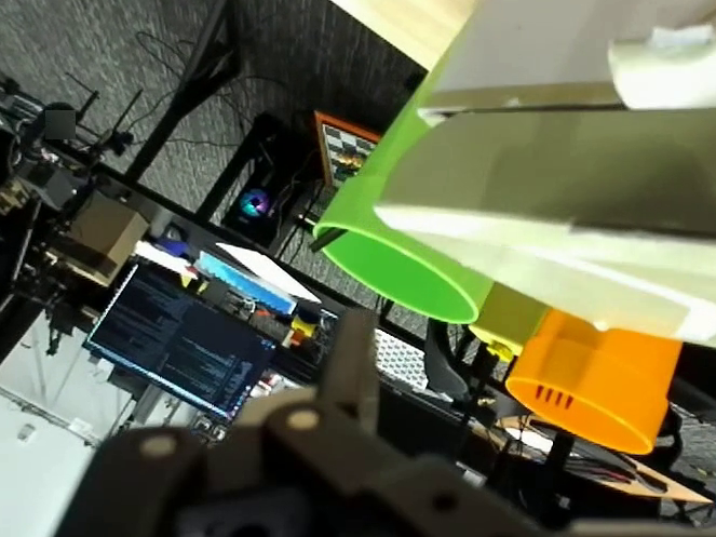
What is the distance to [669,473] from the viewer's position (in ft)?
7.450

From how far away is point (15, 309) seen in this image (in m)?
5.160

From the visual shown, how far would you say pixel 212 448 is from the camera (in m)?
0.117

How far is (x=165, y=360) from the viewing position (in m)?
2.469

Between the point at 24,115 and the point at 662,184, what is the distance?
14.988 ft

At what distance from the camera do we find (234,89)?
119.20 inches

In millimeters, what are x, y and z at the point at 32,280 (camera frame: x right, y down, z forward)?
(-884, 32, 2300)

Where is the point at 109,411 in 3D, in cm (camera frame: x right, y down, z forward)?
(-191.7, 111.3, 648.3)

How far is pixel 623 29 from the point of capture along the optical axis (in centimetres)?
17.0

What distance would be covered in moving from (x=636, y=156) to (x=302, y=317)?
223.1 centimetres

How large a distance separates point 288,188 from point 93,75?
1213 mm

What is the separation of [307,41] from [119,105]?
160.9 cm

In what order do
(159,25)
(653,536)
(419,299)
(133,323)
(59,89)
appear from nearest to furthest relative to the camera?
1. (653,536)
2. (419,299)
3. (133,323)
4. (159,25)
5. (59,89)

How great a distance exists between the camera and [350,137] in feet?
6.071

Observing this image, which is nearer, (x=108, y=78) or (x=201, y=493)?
(x=201, y=493)

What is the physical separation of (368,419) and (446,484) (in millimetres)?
36

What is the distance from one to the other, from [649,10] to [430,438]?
7.818 feet

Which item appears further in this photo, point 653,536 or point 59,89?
point 59,89

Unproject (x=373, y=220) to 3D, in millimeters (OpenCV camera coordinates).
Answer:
(7, -20, 336)

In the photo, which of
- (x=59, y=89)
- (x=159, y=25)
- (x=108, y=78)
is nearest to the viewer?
(x=159, y=25)

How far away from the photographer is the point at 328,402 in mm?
122

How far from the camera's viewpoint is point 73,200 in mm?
2263

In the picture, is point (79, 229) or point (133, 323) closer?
point (79, 229)
